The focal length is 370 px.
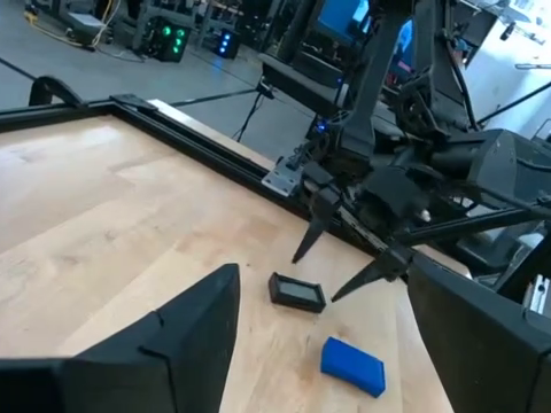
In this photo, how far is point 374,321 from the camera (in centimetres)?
44.9

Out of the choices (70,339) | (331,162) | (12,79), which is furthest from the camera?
(12,79)

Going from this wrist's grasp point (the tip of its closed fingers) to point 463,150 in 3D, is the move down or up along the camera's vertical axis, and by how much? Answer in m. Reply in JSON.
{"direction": "up", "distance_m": 0.074}

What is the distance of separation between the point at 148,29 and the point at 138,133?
4258mm

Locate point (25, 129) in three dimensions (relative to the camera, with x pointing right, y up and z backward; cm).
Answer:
(-31.4, 9.8, -47.7)

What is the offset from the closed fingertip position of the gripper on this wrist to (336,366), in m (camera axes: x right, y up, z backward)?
(0.043, -0.128, -0.230)

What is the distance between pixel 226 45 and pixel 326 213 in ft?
17.68

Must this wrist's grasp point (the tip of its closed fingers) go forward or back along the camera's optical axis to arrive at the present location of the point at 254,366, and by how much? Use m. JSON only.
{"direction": "forward", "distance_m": 0.208}

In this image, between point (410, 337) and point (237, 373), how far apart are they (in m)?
0.25

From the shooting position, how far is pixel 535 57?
12.620ft

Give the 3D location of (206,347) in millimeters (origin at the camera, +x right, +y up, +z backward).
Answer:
(-14, -29, -76)

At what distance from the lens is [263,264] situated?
0.45m

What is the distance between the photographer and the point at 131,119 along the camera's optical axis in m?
0.62

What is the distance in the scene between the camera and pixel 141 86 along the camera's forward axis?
3.40 metres

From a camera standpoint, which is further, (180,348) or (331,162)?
(331,162)

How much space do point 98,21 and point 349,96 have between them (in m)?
4.15

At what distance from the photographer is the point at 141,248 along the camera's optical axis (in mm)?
383

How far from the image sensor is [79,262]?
333 mm

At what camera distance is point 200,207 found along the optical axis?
499 millimetres

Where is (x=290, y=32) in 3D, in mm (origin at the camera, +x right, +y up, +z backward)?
(44, 485, -1037)

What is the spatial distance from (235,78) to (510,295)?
4.87 meters

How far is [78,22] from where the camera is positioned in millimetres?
3569

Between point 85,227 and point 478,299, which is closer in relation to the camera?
point 478,299

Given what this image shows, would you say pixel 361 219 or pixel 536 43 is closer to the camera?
pixel 361 219

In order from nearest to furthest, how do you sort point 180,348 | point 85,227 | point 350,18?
point 180,348 < point 85,227 < point 350,18

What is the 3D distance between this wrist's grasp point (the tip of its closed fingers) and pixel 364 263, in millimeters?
480

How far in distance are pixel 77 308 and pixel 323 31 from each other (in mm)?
862
